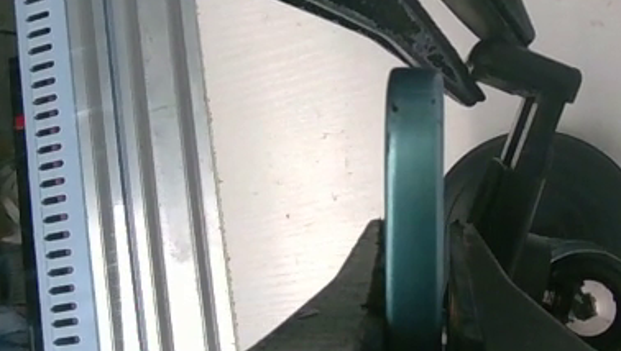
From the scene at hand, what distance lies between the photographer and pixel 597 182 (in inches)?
12.81

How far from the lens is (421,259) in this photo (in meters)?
0.092

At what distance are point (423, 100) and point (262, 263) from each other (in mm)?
329

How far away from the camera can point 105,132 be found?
461 mm

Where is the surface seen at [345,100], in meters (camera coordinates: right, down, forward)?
(0.021, -0.042, 0.402)

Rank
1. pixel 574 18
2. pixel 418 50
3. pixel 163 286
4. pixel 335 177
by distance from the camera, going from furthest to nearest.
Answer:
pixel 163 286 → pixel 335 177 → pixel 574 18 → pixel 418 50

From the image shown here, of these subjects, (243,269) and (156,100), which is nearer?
(243,269)

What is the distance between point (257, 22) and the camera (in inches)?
16.77

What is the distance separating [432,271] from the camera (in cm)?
9.2

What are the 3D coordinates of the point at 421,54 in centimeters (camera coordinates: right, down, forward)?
(2.3, -2.4, 14.2)

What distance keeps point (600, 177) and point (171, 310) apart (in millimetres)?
258

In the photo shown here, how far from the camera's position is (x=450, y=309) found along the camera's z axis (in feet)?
0.312

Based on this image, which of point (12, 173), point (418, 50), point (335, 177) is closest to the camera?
point (418, 50)

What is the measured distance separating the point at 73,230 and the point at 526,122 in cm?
37.3

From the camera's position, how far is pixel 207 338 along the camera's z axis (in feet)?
1.405

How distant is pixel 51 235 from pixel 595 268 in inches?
15.19

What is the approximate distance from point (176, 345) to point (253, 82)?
0.525ft

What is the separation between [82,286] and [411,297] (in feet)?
1.319

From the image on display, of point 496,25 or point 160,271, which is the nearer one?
point 496,25

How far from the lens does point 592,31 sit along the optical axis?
352 mm

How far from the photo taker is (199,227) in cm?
43.5

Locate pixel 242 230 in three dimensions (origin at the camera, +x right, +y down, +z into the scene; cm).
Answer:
(-3.7, 3.1, 42.1)

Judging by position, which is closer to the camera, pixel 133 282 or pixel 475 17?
pixel 475 17
